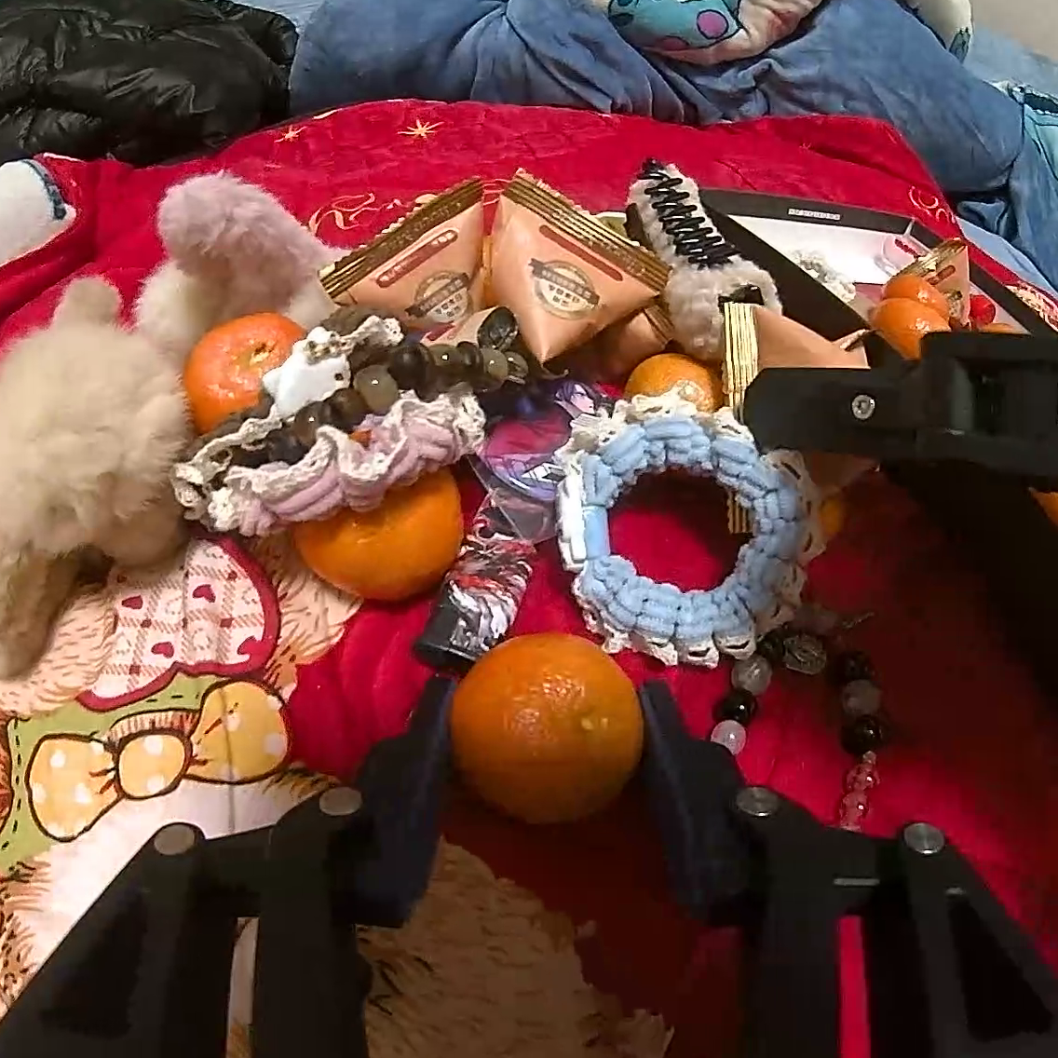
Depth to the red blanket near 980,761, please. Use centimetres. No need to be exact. roughly 11 centimetres
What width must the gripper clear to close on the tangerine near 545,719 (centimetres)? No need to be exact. roughly 4 centimetres
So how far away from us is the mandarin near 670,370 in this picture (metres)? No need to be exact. roughly 0.15 metres
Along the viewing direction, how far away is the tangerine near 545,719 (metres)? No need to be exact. roughly 0.10 metres
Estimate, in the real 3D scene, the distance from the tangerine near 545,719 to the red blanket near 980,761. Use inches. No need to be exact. roughly 5 inches
